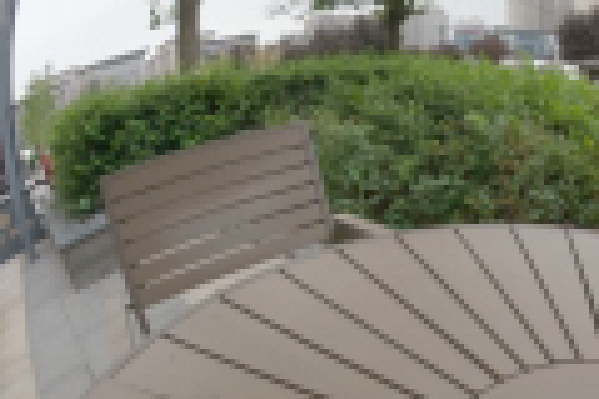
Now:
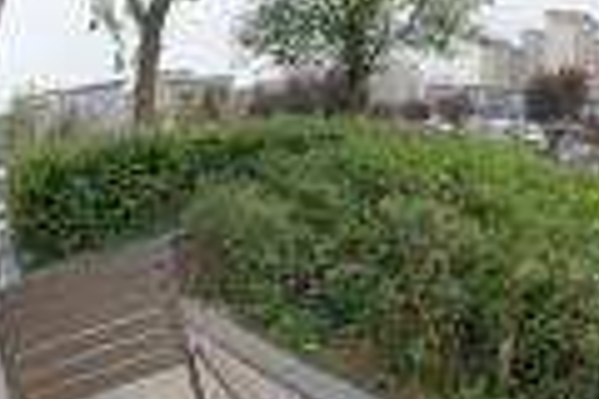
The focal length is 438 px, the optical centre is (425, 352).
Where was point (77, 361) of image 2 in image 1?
[211, 241]
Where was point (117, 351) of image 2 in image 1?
[257, 229]
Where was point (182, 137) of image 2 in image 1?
[237, 77]
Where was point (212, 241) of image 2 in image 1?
hidden
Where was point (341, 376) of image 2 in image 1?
hidden
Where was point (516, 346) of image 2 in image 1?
out of view
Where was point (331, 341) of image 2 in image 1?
hidden
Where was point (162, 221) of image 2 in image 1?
hidden
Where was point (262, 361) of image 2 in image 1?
hidden
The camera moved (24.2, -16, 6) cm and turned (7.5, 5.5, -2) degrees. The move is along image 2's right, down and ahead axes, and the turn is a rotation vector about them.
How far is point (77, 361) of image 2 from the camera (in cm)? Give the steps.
Match in image 1: (211, 241)
Lens distortion: too large to triangulate
Estimated depth ≈ 70.8 cm
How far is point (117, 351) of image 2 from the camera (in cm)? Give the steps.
Match in image 1: (257, 229)
Lens distortion: too large to triangulate
Estimated depth ≈ 77.5 cm
